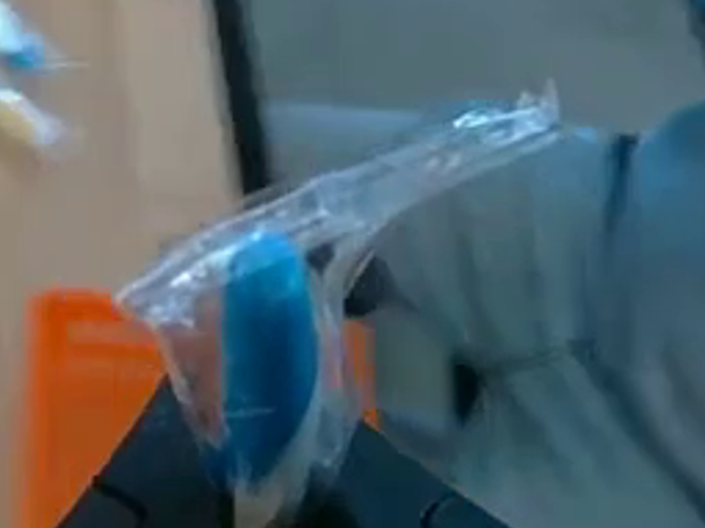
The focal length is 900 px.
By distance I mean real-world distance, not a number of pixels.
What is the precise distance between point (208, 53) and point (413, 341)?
1.285ft

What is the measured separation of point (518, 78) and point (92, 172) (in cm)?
155.6

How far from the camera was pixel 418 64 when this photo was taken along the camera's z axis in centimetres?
167.3

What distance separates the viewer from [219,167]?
0.371 metres

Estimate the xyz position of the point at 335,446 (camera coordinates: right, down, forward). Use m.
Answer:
(-0.002, 0.016, 0.083)

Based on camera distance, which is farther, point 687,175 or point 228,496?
point 687,175

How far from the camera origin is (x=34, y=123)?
12.93 inches

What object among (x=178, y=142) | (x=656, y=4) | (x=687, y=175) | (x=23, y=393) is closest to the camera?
(x=23, y=393)

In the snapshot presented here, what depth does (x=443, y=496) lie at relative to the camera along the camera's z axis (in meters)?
0.077

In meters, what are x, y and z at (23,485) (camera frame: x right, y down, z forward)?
(-0.106, 0.072, 0.277)

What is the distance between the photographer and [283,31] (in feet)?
5.014

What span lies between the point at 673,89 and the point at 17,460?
6.457 feet

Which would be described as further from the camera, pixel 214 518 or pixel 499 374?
pixel 499 374

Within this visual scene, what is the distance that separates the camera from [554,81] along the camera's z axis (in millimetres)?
1858

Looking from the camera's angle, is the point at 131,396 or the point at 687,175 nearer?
the point at 131,396

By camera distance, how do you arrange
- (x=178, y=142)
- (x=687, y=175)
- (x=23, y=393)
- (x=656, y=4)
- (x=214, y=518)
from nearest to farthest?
(x=214, y=518) < (x=23, y=393) < (x=178, y=142) < (x=687, y=175) < (x=656, y=4)

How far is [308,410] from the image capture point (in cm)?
7.9

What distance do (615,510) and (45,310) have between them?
489 millimetres

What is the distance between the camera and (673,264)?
0.655 metres

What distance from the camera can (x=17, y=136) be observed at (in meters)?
0.326

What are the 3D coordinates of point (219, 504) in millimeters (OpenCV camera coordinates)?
(-11, 20, 73)

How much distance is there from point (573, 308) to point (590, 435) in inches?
3.72

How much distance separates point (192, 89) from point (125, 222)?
74mm
